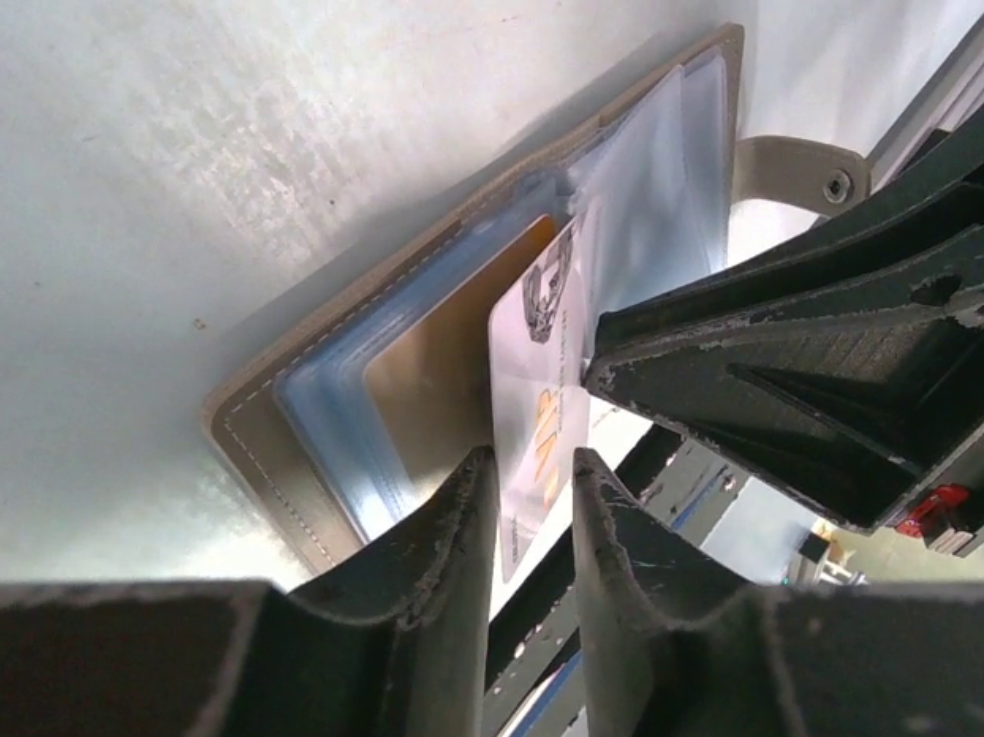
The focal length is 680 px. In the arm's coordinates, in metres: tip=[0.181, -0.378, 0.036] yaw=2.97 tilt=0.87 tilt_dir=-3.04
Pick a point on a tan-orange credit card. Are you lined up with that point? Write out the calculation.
Tan-orange credit card: at (426, 378)
Spot straight below the gripper: (467, 421)
Error right in the picture ≈ -0.010 m
Error up in the picture ≈ 0.019 m
Picture right, in the arm's axes = (cos(yaw), sin(yaw)) = (cos(2.97), sin(2.97)) = (-0.985, 0.171)
Picture up, in the arm's axes = (-sin(yaw), cos(yaw)) = (-0.171, -0.985)
Move = error right × picture right + error up × picture up = -0.010 × (-0.985, 0.171) + 0.019 × (-0.171, -0.985) = (0.007, -0.020) m
New position = tip + move = (0.181, -0.378) + (0.007, -0.020) = (0.188, -0.398) m
Length of the move = √(0.007² + (-0.020)²) = 0.021 m
Lined up (within 0.02 m)? 0.021 ≥ 0.02, so no
